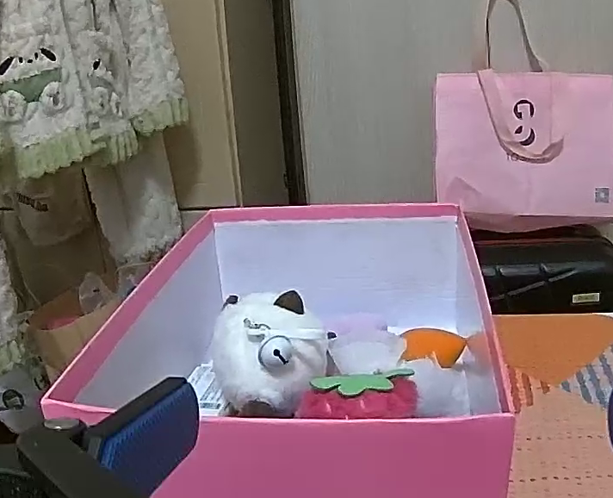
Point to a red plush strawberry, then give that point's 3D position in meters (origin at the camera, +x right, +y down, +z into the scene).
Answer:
(360, 396), at (0.028, 0.079, 0.340)

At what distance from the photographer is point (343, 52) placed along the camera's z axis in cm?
112.4

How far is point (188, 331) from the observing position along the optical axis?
18.10 inches

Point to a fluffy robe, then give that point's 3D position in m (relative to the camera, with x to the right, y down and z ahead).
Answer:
(46, 47), at (-0.420, -0.311, 0.926)

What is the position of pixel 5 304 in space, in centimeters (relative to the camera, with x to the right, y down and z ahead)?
(-49.5, 9.1, 96.9)

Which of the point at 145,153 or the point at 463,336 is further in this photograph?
the point at 145,153

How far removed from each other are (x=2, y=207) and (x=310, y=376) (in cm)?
123.5

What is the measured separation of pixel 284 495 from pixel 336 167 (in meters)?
0.98

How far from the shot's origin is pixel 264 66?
140.5 centimetres

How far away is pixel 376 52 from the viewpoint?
1114 mm

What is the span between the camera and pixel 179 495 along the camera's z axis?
0.27 meters

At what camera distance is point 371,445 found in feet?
0.79

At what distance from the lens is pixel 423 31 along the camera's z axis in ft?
3.57

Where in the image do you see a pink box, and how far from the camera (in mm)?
(416, 478), 244 mm

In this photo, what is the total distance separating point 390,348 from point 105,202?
101.3 cm

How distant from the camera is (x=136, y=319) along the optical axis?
0.38m

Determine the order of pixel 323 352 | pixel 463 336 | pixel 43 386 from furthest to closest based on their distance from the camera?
pixel 43 386, pixel 463 336, pixel 323 352

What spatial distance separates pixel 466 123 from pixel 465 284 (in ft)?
2.21

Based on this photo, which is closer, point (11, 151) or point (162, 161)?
point (11, 151)

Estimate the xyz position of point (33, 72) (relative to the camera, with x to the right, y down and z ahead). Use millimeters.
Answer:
(-433, -268, 915)

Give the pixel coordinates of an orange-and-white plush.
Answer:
(437,357)

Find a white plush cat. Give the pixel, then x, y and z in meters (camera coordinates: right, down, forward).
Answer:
(265, 353), at (-0.024, 0.059, 0.363)
